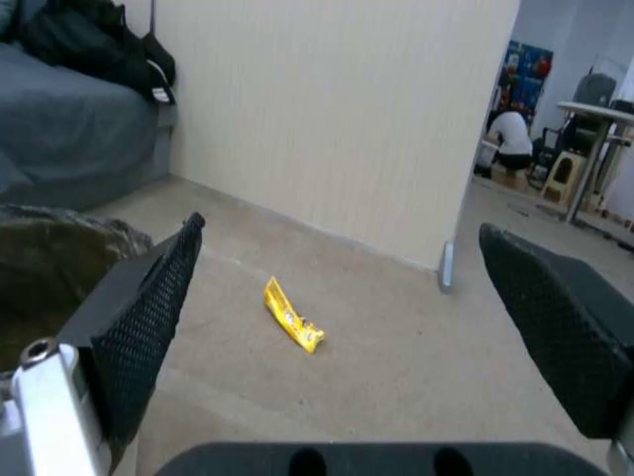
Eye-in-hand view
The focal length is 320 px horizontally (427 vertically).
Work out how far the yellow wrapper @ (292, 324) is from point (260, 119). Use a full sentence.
The real-world distance between the yellow wrapper @ (292, 324) and point (260, 119) is approximately 74.7 cm.
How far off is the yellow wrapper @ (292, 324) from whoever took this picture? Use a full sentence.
The distance from the camera to the yellow wrapper @ (292, 324) is 78.6 cm.
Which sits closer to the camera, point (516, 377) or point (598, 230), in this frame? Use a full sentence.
Of point (516, 377) and point (598, 230), nearest the camera position is point (516, 377).
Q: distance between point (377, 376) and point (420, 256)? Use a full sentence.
The distance separating point (377, 376) and point (420, 256) is roughly 64.1 cm.
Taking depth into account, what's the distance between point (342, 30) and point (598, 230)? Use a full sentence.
The distance from point (342, 30) to point (598, 230) is 302.2 cm.
